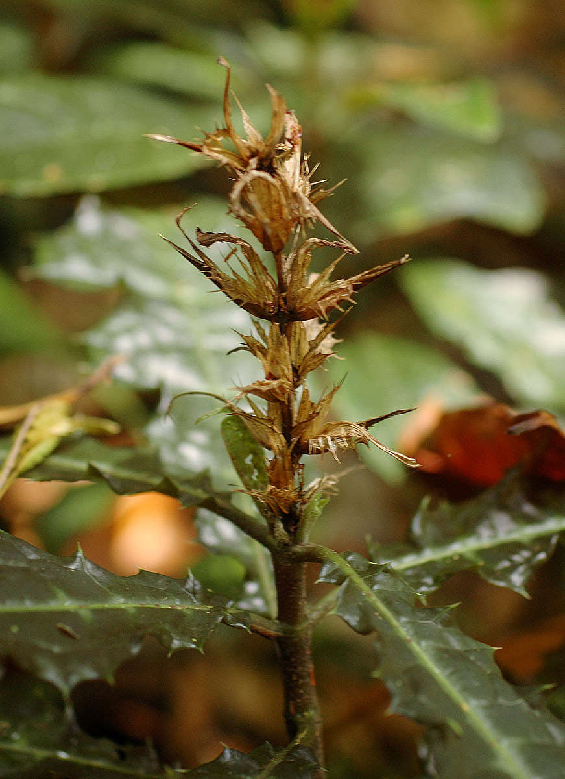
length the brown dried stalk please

~158 mm

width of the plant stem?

~8 mm

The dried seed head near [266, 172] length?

~50 mm

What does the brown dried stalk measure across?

~41 mm

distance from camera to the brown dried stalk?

~203 mm

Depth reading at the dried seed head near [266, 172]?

~194 mm

